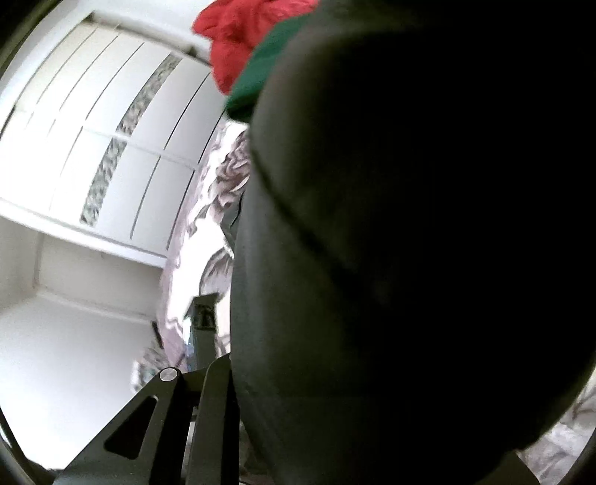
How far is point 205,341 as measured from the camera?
141 millimetres

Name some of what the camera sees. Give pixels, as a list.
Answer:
- green garment (261, 78)
- red cloth (238, 41)
